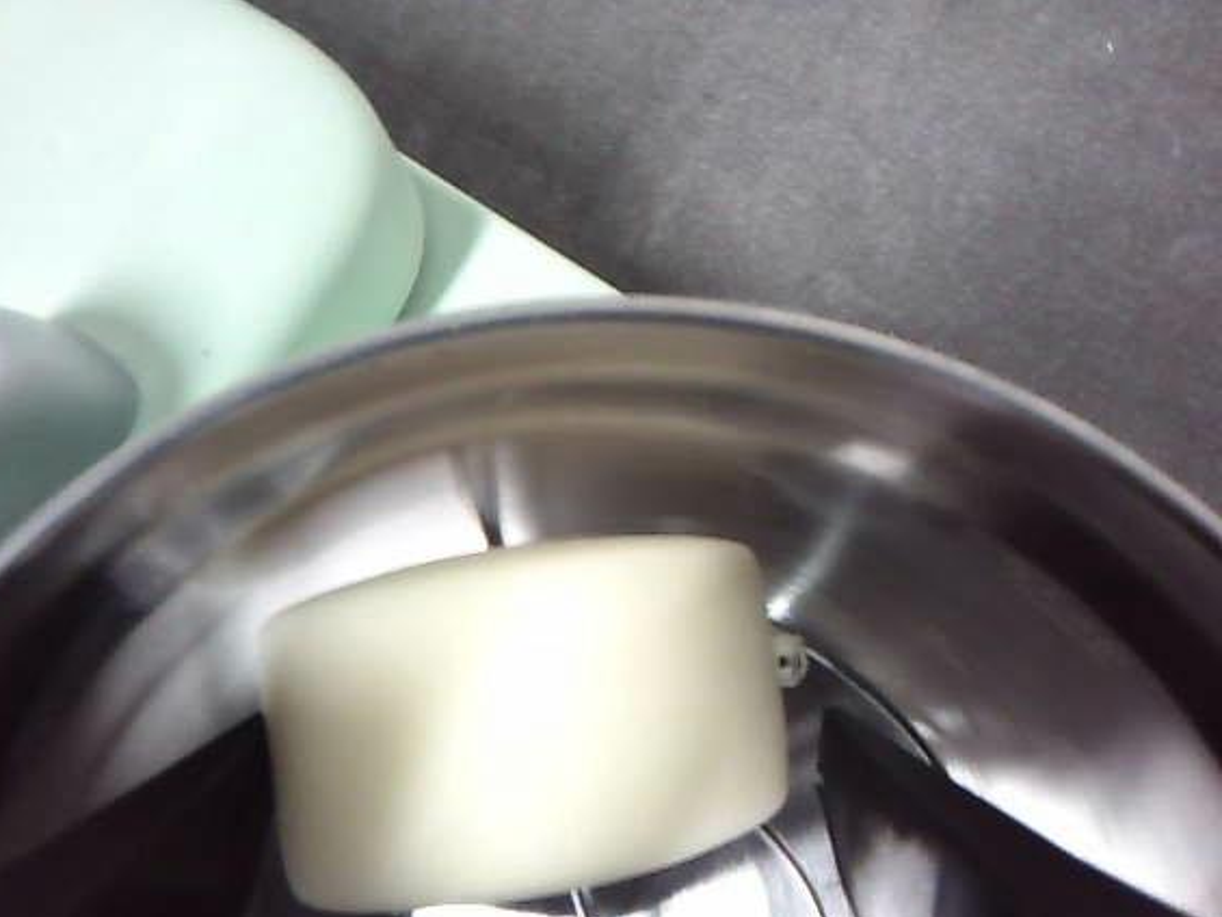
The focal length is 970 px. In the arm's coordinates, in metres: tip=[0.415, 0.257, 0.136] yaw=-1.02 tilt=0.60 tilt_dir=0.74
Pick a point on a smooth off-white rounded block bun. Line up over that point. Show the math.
Smooth off-white rounded block bun: pixel (541, 719)
Spot straight below the gripper: (555, 745)
Error right in the picture ~ 0.002 m
Error up in the picture ~ 0.003 m
Picture right, in the arm's axes = (cos(yaw), sin(yaw)) = (cos(-1.02), sin(-1.02)) = (0.523, -0.852)
Picture up, in the arm's axes = (-sin(yaw), cos(yaw)) = (0.852, 0.523)
Move = error right * picture right + error up * picture up = 0.002 * (0.523, -0.852) + 0.003 * (0.852, 0.523) = (0.004, 0.000) m
New position = tip + move = (0.415, 0.257) + (0.004, 0.000) = (0.419, 0.257) m
Distance to move = sqrt(0.004**2 + 0.000**2) = 0.004 m
Lined up before the move (within 0.02 m)? 0.004 < 0.02, so yes
